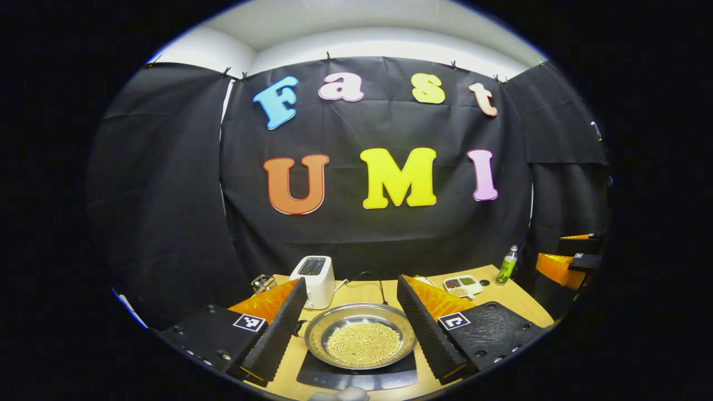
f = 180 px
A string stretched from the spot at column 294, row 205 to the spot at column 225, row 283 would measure 61.7 cm.
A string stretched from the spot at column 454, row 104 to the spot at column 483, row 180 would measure 48.4 cm.
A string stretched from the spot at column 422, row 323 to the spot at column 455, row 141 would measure 90.8 cm.
